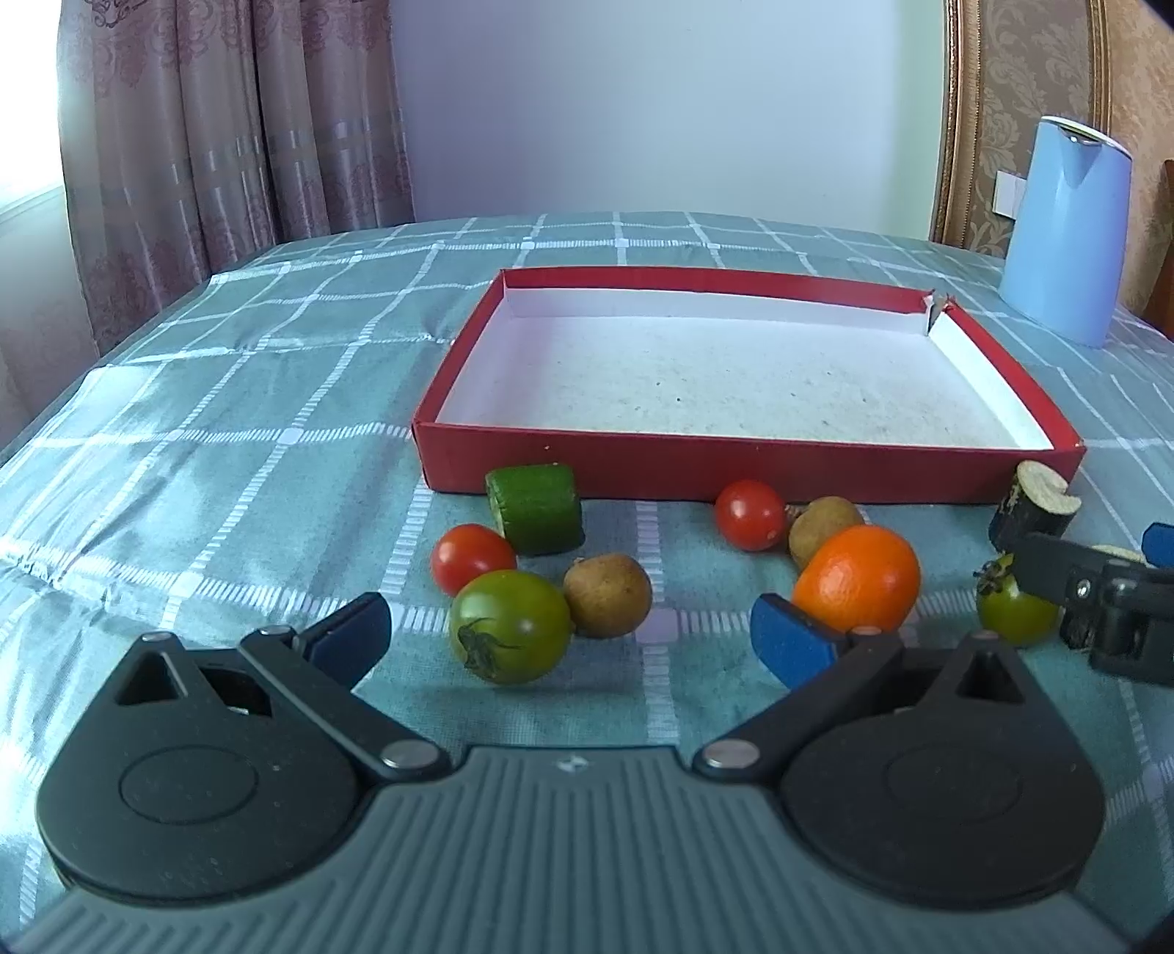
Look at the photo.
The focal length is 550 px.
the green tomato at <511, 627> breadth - 0.03 meters
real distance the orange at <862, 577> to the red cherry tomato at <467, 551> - 0.12 meters
